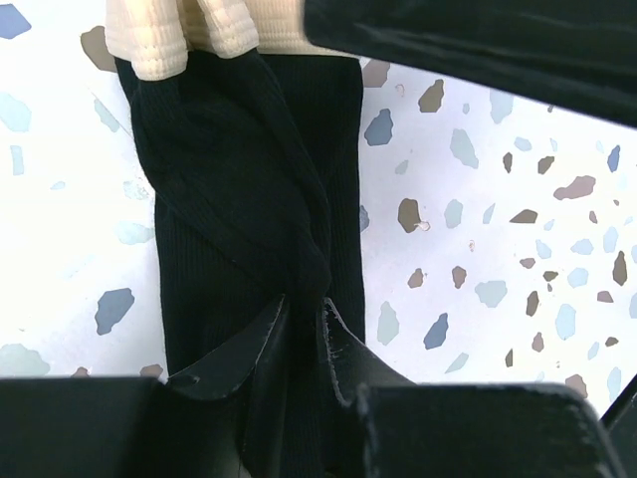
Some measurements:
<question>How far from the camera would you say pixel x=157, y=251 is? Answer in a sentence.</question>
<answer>Pixel x=157, y=251 has a depth from the camera of 6.0 inches.</answer>
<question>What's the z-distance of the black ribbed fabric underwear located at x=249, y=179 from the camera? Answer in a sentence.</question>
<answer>The range from the camera to the black ribbed fabric underwear located at x=249, y=179 is 5.4 inches.</answer>
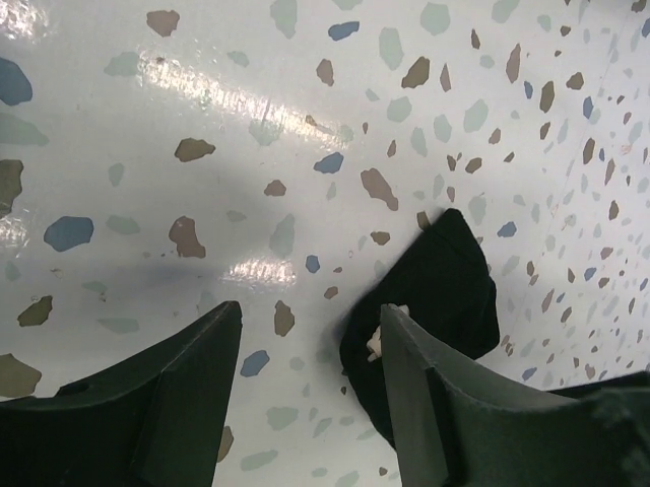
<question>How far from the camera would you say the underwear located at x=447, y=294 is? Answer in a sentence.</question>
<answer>The underwear located at x=447, y=294 has a depth from the camera of 9.6 inches.</answer>
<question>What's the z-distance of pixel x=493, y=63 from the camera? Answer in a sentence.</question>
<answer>The range from the camera to pixel x=493, y=63 is 8.7 inches.</answer>
